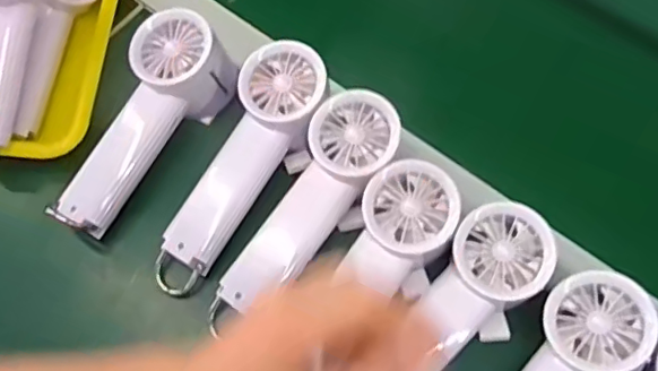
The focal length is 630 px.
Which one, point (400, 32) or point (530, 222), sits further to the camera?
point (400, 32)

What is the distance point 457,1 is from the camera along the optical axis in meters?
0.77

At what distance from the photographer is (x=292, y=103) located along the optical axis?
0.45 meters

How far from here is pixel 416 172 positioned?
421 mm

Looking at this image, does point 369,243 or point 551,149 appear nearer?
point 369,243

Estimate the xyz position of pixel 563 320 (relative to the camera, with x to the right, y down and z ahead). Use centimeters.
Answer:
(14.7, 8.5, 39.6)

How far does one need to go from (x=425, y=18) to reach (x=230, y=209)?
1.426ft

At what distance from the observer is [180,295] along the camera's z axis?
444 millimetres

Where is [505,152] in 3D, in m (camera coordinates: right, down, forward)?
(0.223, -0.042, 0.795)

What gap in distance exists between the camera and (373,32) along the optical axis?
2.560 ft

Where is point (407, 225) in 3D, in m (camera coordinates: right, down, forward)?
(0.051, 0.026, 0.411)

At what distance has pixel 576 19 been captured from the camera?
74.2 centimetres

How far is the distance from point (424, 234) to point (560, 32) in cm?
45.5

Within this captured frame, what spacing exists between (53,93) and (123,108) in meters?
0.09

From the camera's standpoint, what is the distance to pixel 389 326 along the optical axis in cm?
28.7

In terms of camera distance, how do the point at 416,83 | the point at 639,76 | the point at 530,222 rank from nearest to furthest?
the point at 530,222, the point at 639,76, the point at 416,83

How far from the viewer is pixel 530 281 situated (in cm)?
39.4

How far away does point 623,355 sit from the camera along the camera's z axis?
0.37 metres

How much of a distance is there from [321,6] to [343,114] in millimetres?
356

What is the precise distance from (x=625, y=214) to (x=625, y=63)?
0.567 feet

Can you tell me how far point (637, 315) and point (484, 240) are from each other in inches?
3.91

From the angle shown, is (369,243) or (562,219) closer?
(369,243)

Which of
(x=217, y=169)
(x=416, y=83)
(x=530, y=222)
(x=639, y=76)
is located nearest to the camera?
(x=530, y=222)
